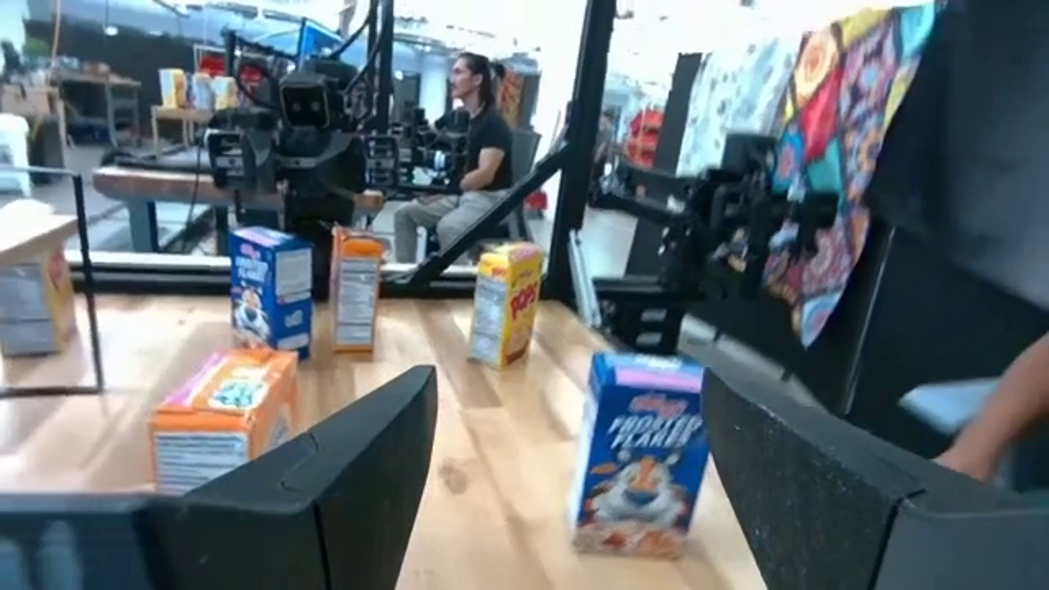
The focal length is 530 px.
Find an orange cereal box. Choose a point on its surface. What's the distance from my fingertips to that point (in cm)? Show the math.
Where the fingertips would meet: pixel (577, 392), depth ≈ 11.0 cm
Orange cereal box: pixel (354, 245), depth ≈ 53.7 cm
Ahead = object depth − fingertip depth = 53.7 − 11.0 = 42.7 cm
Right of the fingertips ≈ -18.5 cm
Down from the fingertips ≈ -7.4 cm
Distance = √(ahead² + right² + down²) = √(42.7² + (-18.5)² + (-7.4)²) = 47.1 cm
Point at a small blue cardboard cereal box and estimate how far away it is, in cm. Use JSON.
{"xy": [643, 435], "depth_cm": 31.5}
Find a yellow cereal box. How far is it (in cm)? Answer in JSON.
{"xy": [38, 304], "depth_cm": 46.6}
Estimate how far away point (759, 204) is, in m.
0.74
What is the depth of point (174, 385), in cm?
46.4
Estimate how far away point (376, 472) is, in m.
0.07
